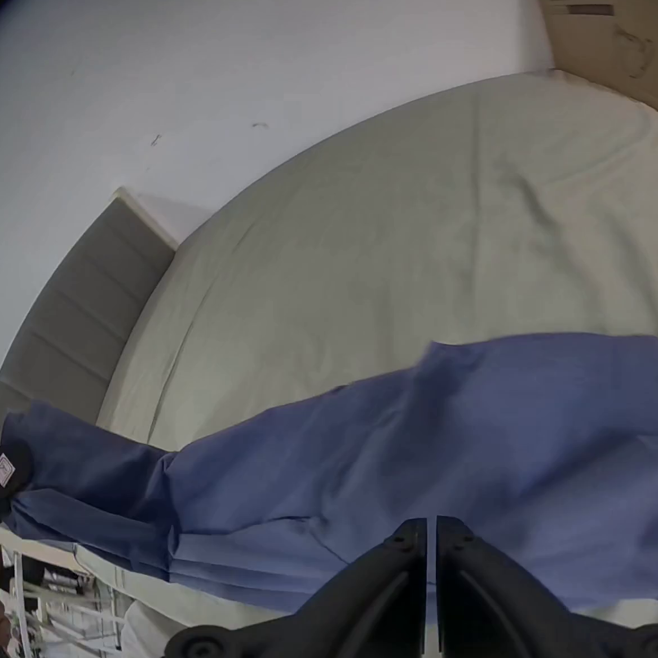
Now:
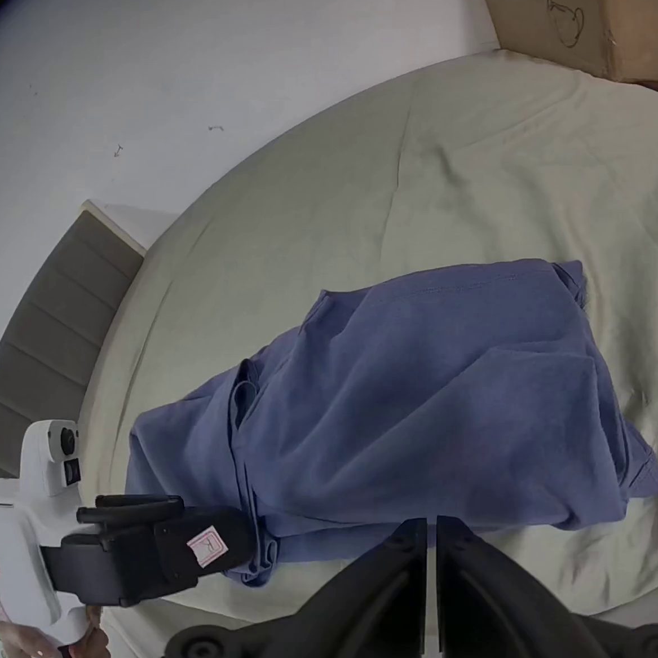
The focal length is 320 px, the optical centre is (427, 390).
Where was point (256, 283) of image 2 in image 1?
[319, 303]
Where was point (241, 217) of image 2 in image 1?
[292, 224]
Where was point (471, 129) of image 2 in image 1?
[549, 162]
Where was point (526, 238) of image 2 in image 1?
[627, 302]
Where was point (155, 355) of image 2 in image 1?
[194, 363]
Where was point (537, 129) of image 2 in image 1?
[619, 172]
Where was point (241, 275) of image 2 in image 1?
[299, 291]
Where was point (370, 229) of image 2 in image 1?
[455, 262]
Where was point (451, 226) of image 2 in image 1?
[548, 275]
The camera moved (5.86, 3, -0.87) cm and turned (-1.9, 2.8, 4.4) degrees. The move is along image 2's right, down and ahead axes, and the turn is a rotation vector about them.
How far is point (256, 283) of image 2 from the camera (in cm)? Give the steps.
Match in image 1: (319, 303)
Lens distortion: too large to triangulate
Depth by eye ≈ 32.4 cm
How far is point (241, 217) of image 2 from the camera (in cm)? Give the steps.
Match in image 1: (292, 224)
Lens distortion: too large to triangulate
Depth by eye ≈ 45.6 cm
